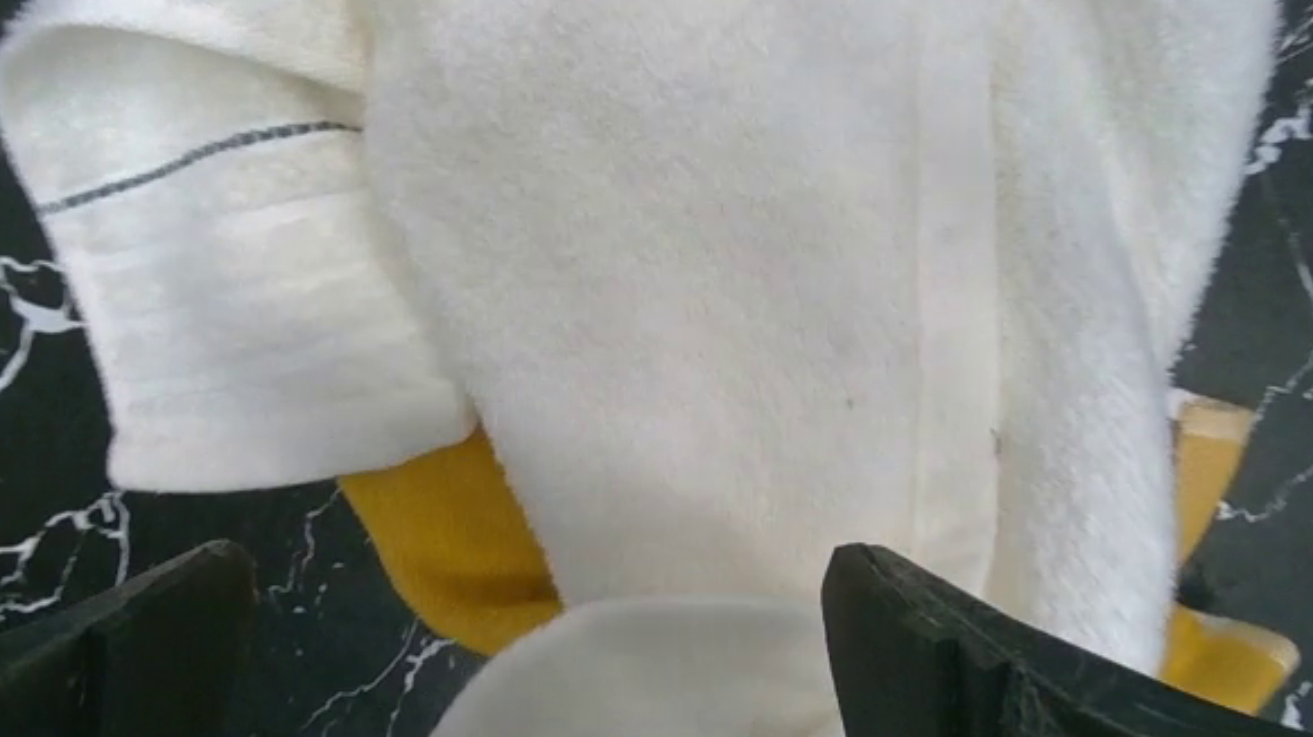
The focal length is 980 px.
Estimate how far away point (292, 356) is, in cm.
19.8
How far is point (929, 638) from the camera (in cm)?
10.6
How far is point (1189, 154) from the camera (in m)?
0.170
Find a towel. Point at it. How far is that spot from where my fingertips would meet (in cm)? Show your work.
Where the fingertips would meet: at (534, 562), depth ≈ 14.9 cm
Towel: at (717, 191), depth ≈ 16.5 cm
Forward = object depth - fingertip depth = 16.5 - 14.9 = 1.6 cm
Right of the fingertips ≈ 3.0 cm
Down from the fingertips ≈ -6.0 cm
Distance = sqrt(forward^2 + right^2 + down^2) = sqrt(1.6^2 + 3.0^2 + (-6.0)^2) = 6.9 cm
